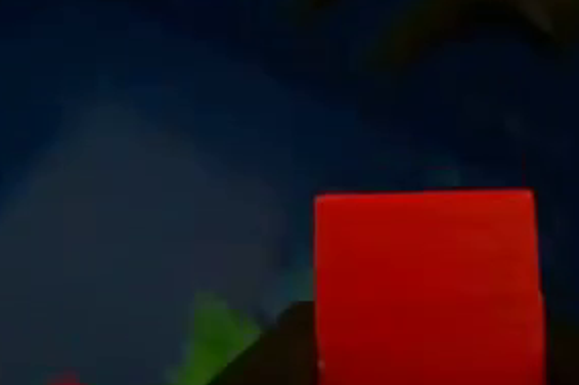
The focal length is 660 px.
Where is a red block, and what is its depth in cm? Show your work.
Position in the image: (428, 254)
Edge pixels: (315, 305), (540, 299)
Size in pixels = √((540 − 315)² + (305 − 299)²) = 225 px
True size ≈ 2.9 cm
Distance from the camera = focal length × true size ÷ size in pixels = 660 × 2.9 ÷ 225 = 8.5 cm
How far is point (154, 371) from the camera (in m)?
0.426
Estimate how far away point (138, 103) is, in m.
0.524
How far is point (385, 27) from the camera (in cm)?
43.4
